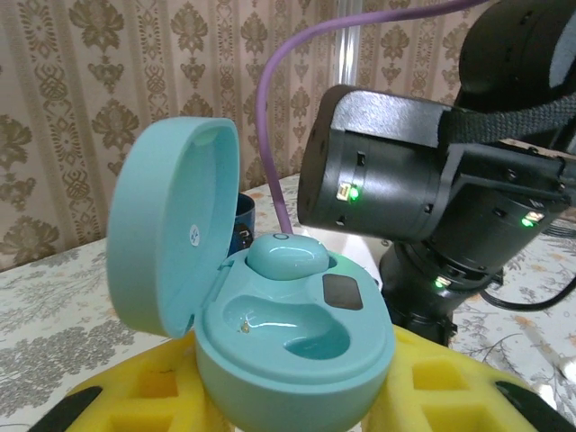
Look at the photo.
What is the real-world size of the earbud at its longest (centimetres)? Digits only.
2.1

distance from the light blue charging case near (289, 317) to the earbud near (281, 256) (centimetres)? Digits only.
1.6

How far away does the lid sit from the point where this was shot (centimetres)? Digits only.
7.3

